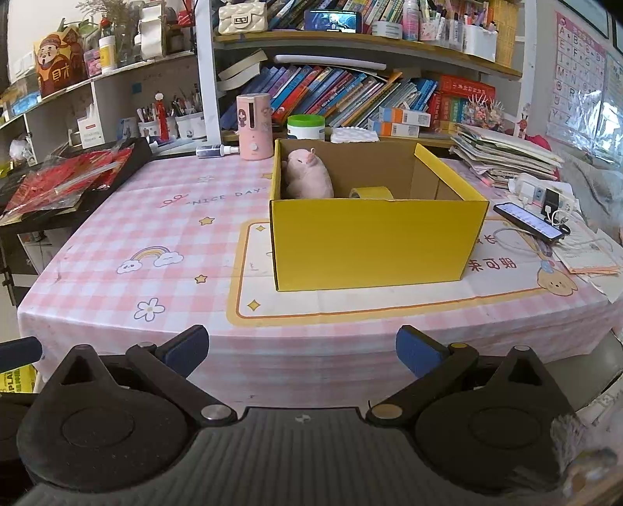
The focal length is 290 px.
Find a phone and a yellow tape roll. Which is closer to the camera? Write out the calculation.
Phone: pixel (511, 211), depth: about 47.6 cm
Yellow tape roll: pixel (377, 190), depth: about 36.4 cm
Depths: 36.4 < 47.6
Closer to the camera: yellow tape roll
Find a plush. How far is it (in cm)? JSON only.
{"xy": [308, 180], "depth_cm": 40.4}
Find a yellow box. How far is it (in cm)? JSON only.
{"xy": [340, 241], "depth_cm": 29.0}
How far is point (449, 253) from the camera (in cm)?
30.2
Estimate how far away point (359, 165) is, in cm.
45.3
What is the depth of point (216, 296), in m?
0.330
